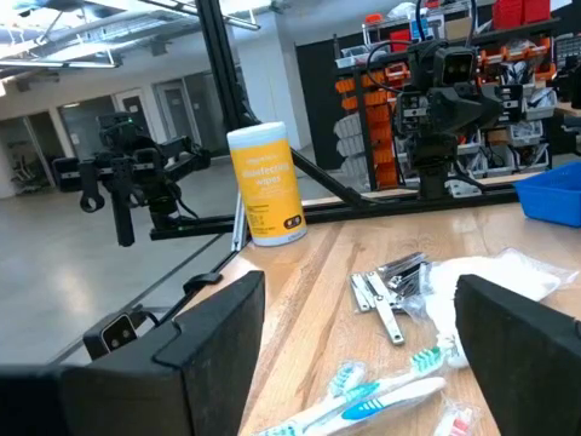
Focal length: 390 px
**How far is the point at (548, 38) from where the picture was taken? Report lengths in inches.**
74

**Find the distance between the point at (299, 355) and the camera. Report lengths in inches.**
16

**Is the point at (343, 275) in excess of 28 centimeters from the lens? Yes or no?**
Yes.

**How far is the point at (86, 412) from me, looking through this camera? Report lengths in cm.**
4

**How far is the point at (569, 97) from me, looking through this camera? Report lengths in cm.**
196

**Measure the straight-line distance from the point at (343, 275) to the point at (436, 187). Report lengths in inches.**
12

